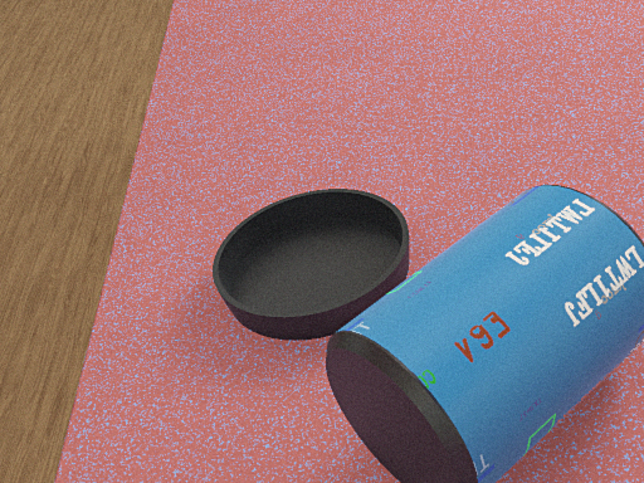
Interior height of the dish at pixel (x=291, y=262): 16 millimetres
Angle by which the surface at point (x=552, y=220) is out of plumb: 84 deg
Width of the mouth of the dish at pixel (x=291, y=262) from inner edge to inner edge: 94 millimetres
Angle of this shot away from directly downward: 54 deg
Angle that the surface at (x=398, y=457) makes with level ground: 90 deg
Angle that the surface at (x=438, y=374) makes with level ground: 32 deg
